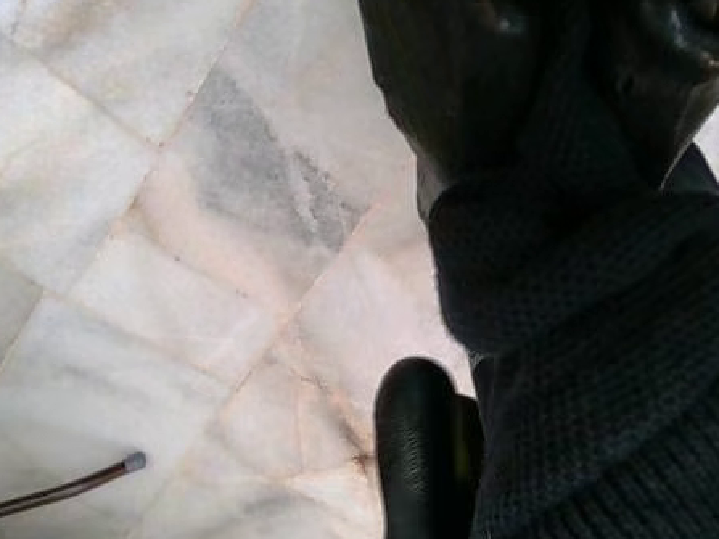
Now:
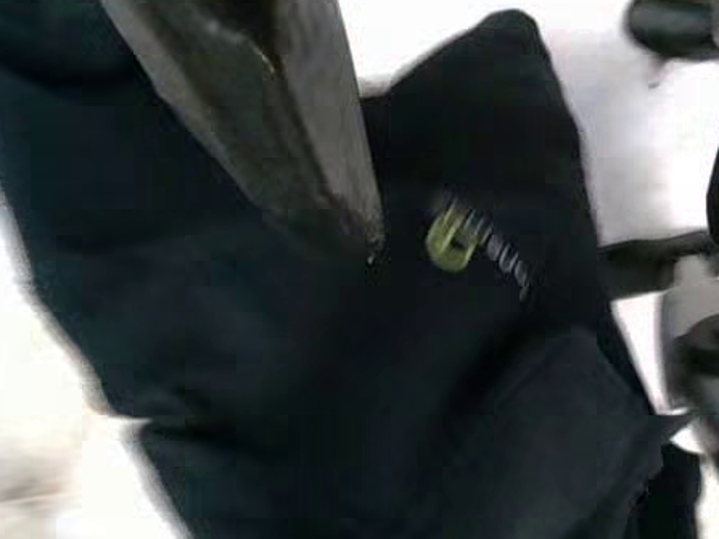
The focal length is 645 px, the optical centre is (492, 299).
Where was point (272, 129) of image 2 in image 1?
on the gripper
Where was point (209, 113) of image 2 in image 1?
on the gripper
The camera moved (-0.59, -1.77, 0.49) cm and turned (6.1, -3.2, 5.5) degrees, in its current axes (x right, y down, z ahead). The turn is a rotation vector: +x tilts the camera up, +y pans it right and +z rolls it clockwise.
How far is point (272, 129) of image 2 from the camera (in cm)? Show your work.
Same point in image 1: it moves with the camera, so can't triangulate
Depth ≈ 6.4 cm
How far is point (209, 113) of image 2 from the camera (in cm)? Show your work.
Same point in image 1: it moves with the camera, so can't triangulate
Depth ≈ 6.2 cm
